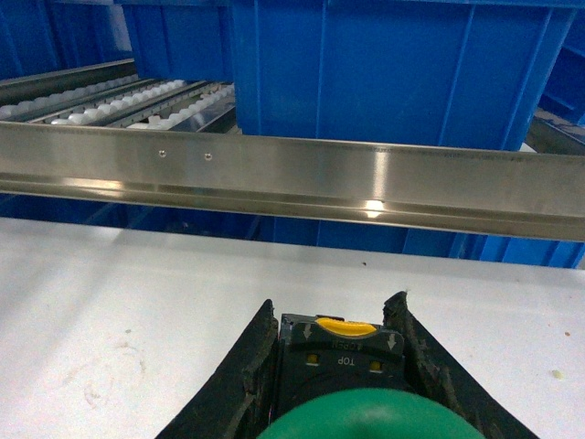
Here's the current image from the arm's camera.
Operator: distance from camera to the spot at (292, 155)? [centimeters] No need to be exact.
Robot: 40 cm
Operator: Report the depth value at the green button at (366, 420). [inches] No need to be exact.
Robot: 2 in
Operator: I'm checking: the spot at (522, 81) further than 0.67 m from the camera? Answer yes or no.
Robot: no
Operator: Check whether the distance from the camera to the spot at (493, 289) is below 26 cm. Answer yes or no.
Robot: no
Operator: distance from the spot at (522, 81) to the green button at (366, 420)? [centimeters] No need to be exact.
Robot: 40 cm
